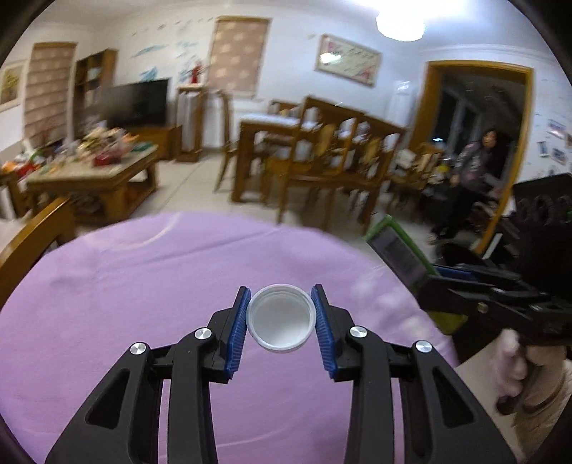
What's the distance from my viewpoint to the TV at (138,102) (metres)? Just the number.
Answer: 2.304
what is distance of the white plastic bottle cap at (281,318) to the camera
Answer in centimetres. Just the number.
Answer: 9.9
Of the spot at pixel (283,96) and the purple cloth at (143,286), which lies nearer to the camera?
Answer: purple cloth at (143,286)
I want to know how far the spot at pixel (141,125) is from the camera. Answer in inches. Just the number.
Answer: 98.9
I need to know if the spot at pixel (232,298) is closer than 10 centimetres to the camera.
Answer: no
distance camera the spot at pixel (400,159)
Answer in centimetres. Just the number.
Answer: 289.9
